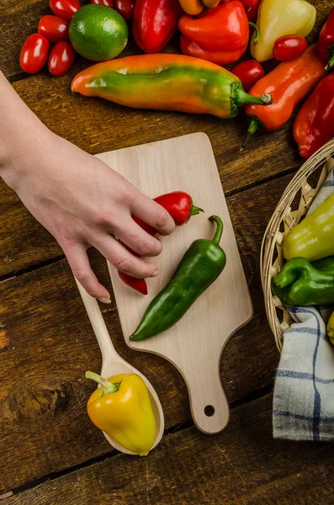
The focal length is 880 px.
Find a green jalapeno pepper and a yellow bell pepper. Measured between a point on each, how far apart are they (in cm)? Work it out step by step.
Green jalapeno pepper: at (184, 285), depth ≈ 84.1 cm
Yellow bell pepper: at (124, 411), depth ≈ 80.9 cm
Offset in the image plane ≈ 12.7 cm
Depth offset = 84.1 - 80.9 = 3.2 cm
Straight-line distance = √(offset in the image plane² + depth offset²) = √(12.7² + 3.2²) = 13.1 cm
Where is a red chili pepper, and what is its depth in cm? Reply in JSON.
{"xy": [180, 218], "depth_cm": 83.7}
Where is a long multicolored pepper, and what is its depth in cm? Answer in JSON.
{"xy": [167, 84], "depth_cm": 86.8}
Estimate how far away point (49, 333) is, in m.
0.867
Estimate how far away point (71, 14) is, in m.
0.880
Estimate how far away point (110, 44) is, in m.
0.862
